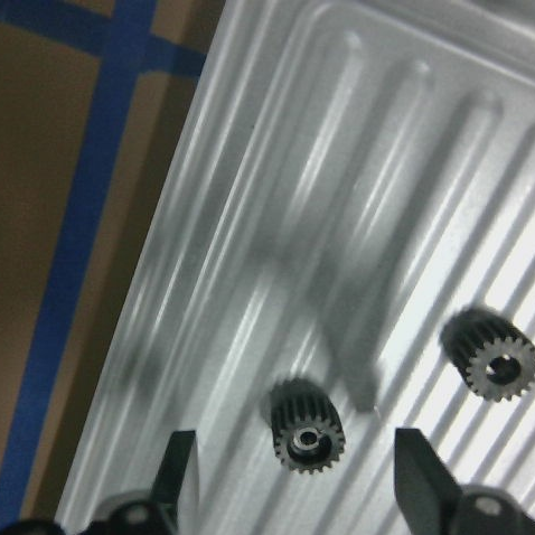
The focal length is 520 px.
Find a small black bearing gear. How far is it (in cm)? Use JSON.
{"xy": [307, 430], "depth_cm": 15.6}
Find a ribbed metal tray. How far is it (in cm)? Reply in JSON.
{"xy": [392, 165], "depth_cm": 14.1}
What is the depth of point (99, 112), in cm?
13.8
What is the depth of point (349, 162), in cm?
14.1
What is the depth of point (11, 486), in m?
0.174
